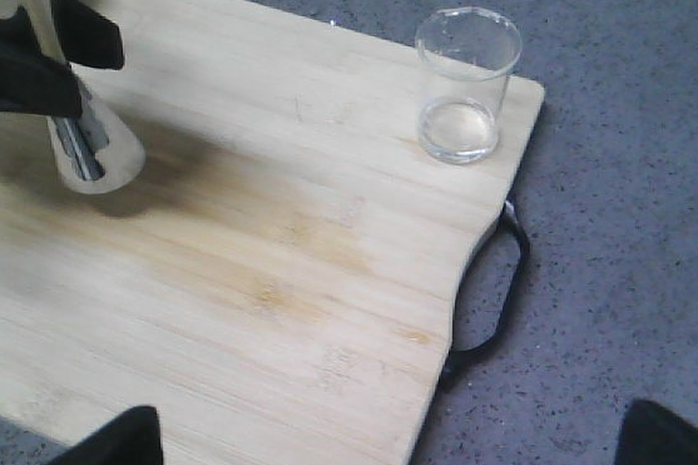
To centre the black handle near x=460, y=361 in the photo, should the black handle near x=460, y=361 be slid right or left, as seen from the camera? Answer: Left.
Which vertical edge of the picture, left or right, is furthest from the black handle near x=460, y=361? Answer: Left.
